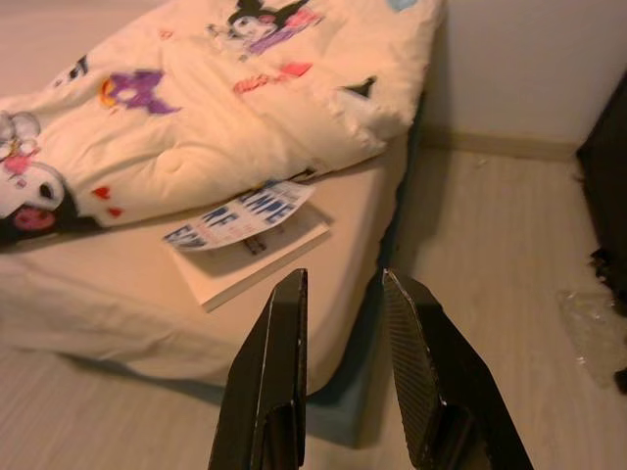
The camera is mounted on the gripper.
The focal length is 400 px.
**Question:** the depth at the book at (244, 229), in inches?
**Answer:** 20.3 in from the camera.

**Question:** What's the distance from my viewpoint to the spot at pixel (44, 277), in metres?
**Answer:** Around 0.560 m.

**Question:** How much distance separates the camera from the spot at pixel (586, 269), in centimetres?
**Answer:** About 93.7 cm from the camera.

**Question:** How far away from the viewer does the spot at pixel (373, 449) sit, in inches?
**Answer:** I'd say 29.6 in.

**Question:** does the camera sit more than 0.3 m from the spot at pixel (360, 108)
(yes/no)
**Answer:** yes

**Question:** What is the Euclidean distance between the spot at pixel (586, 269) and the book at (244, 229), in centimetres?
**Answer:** ~84.4 cm

